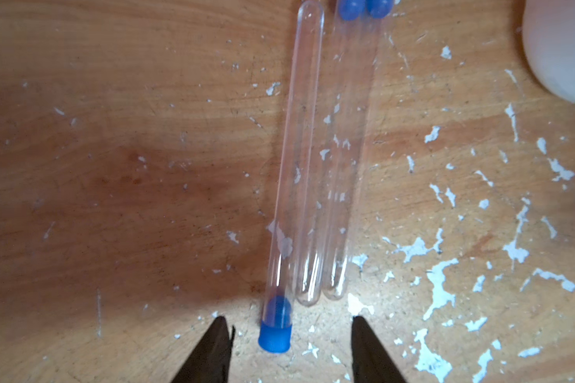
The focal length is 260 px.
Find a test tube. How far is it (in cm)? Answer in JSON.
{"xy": [288, 224], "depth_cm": 13.8}
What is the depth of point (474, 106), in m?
0.152
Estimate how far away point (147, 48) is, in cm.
12.8
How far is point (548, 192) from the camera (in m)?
0.159
